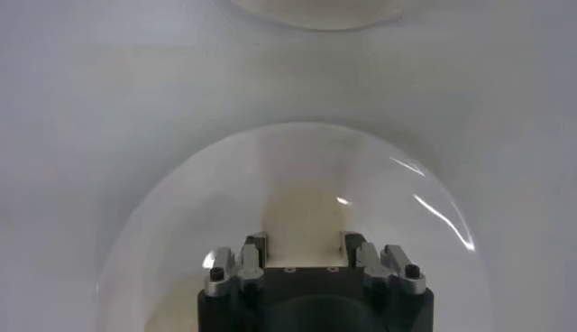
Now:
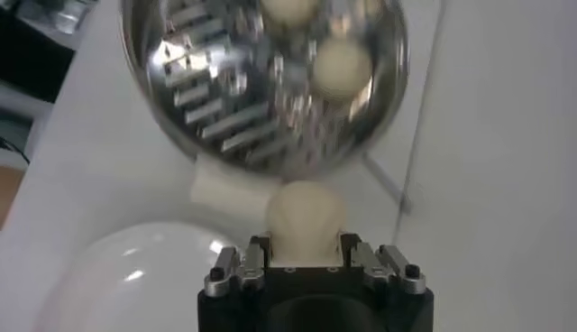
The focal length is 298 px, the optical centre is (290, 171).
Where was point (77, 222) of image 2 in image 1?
[98, 191]
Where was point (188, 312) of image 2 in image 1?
hidden
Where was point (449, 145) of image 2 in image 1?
out of view
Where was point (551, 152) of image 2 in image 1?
out of view
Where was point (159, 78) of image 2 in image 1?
out of view
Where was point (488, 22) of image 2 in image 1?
out of view
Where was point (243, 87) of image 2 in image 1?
out of view
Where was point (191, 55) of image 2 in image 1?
out of view
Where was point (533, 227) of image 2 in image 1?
out of view
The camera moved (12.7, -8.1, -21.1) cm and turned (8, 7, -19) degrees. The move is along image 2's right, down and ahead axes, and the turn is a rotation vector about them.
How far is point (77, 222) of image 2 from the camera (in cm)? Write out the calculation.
In image 1: (98, 191)
Lens distortion: small
Without the rotation = (98, 191) rotated by (-8, -7, 19) degrees = (39, 160)
Shift in y = 160 − 222 = -62 px
Pixels from centre = 160 − 171 = -11 px
Depth = (focal length × move down − pixels from centre × move ahead) ÷ shift = (298 × (-8.1) − (-11) × (-21.1)) ÷ (-62) = (-2413.8 − 232.1) ÷ (-62) = -2645.9 ÷ (-62) = 42.7 cm
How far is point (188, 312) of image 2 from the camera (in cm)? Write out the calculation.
In image 1: hidden, so can't triangulate
Depth ≈ 44.5 cm
